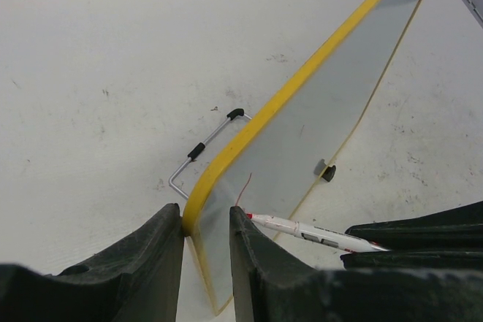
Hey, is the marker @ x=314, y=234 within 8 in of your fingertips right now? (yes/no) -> Yes
